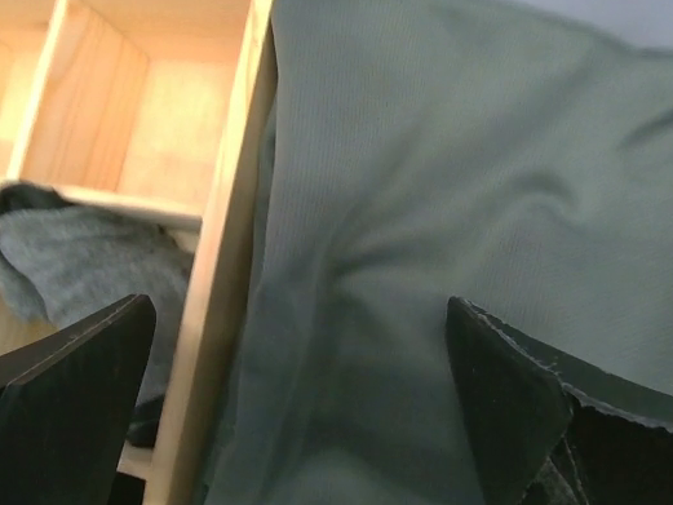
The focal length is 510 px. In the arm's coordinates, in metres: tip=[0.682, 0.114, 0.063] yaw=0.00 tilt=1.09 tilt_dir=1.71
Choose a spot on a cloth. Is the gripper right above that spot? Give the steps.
Cloth: pixel (63, 260)
Going straight down, the gripper lands at: (301, 308)
Error right in the image ≈ -0.072 m
Error up in the image ≈ 0.014 m
Image right, in the arm's axes = (cos(yaw), sin(yaw)) = (cos(0.00), sin(0.00)) = (1.000, 0.000)
Image up, in the arm's axes = (-sin(yaw), cos(yaw)) = (0.000, 1.000)
Move = error right × image right + error up × image up = -0.072 × (1.000, 0.000) + 0.014 × (0.000, 1.000) = (-0.072, 0.014) m
Goal = tip + move = (0.682, 0.114) + (-0.072, 0.014) = (0.610, 0.128) m
Distance to move = √((-0.072)² + 0.014²) = 0.073 m
Lined up (within 0.02 m)? 0.073 ≥ 0.02, so no
